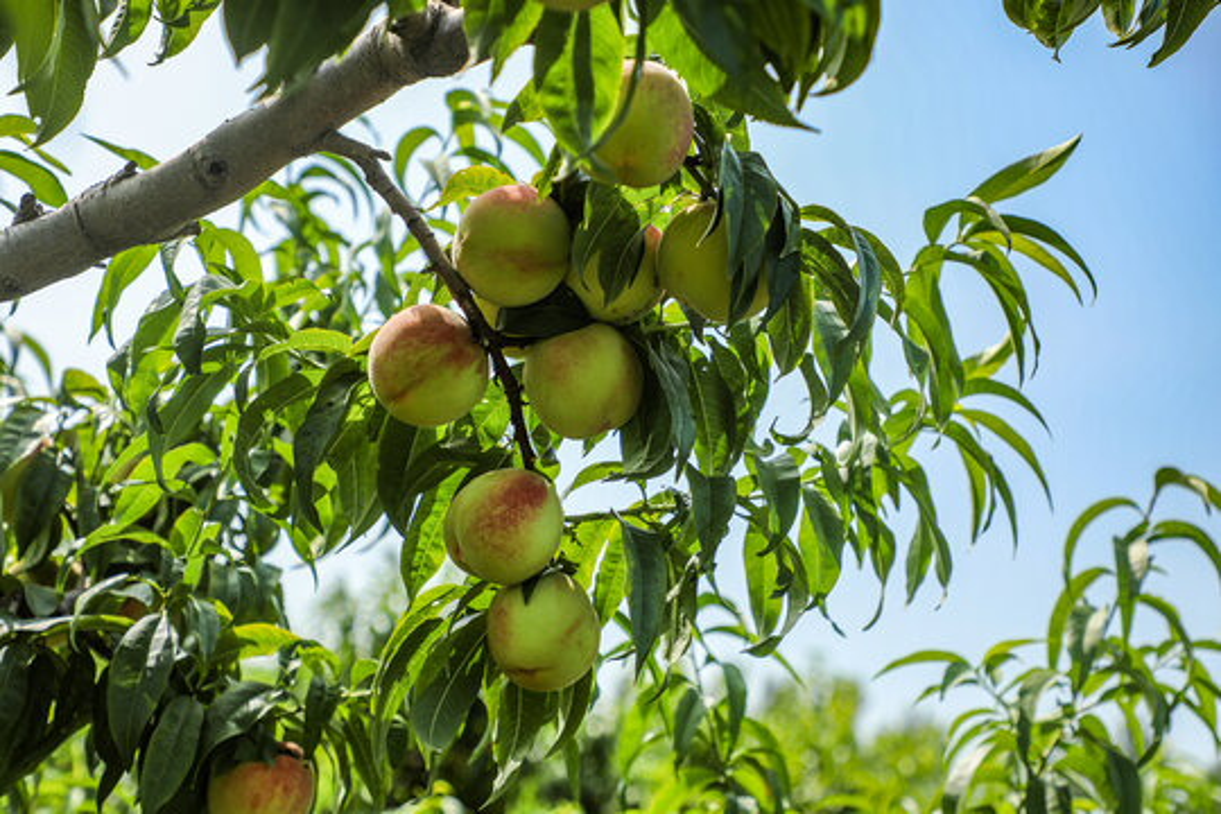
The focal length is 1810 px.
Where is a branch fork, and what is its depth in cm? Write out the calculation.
Position in the image: (444, 272)
Opposite edges: (335, 132), (534, 466)
Size in pixels = √((534 - 335)² + (466 - 132)²) = 389 px
Actual size ≈ 23.1 cm
Distance = focal length · actual size / size in pixels = 1810 · 23.1 / 389 = 107.5 cm
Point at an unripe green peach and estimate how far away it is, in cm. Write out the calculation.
Position in the image: (647, 130)
Opposite edges: (629, 184), (670, 71)
Size in pixels = √((670 - 629)² + (184 - 71)²) = 120 px
Actual size ≈ 6.2 cm
Distance = focal length · actual size / size in pixels = 1810 · 6.2 / 120 = 93.5 cm
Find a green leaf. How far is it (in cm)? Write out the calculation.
Position in the image: (322, 430)
Opposite edges: (297, 507), (344, 360)
Size in pixels = √((344 - 297)² + (507 - 360)²) = 154 px
Actual size ≈ 9.1 cm
Distance = focal length · actual size / size in pixels = 1810 · 9.1 / 154 = 107.0 cm
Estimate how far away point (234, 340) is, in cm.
121.3
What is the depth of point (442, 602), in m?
1.136
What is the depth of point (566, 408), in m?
1.000
